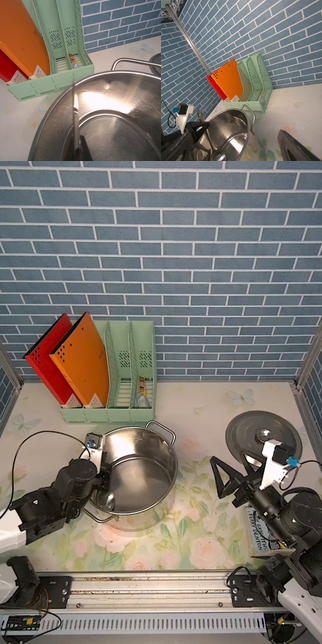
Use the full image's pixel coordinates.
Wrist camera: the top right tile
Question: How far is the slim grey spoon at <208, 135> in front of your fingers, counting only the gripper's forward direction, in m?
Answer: 0.200 metres

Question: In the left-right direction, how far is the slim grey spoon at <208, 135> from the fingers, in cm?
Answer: left: 10.7 centimetres

